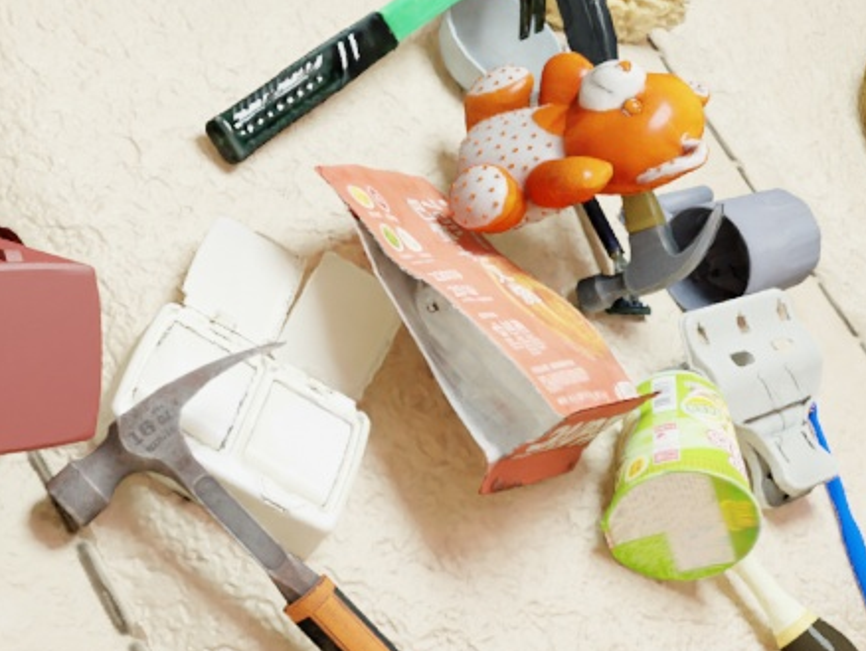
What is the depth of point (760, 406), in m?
1.23
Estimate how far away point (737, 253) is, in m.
1.33
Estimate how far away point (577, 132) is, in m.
1.15
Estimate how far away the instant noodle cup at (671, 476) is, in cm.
116.6
